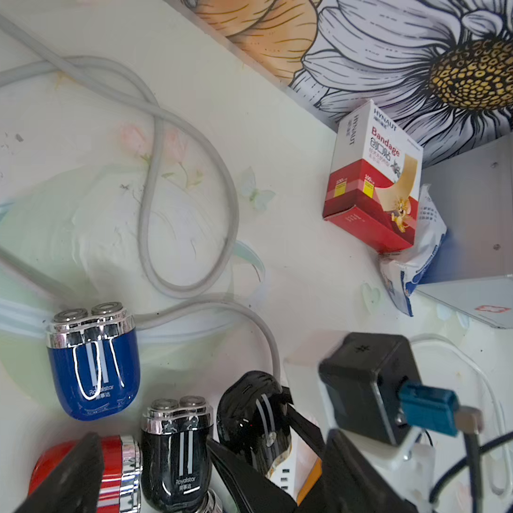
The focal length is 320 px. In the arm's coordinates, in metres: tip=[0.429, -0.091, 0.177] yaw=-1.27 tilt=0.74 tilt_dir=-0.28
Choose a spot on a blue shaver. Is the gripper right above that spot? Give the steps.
Blue shaver: pixel (94, 363)
Going straight down, the gripper lands at: (127, 377)
Gap right in the picture ≈ -0.022 m
Gap up in the picture ≈ 0.011 m
Picture right, in the arm's axes = (cos(yaw), sin(yaw)) = (cos(-1.27), sin(-1.27)) = (0.296, -0.955)
Picture up, in the arm's axes = (-sin(yaw), cos(yaw)) = (0.955, 0.296)
Move = gap right × picture right + gap up × picture up = -0.022 × (0.296, -0.955) + 0.011 × (0.955, 0.296) = (0.004, 0.024) m
New position = tip + move = (0.429, -0.091) + (0.004, 0.024) = (0.433, -0.067) m
Length of the move = √(0.004² + 0.024²) = 0.024 m
Lined up (within 0.02 m)? 0.024 ≥ 0.02, so no
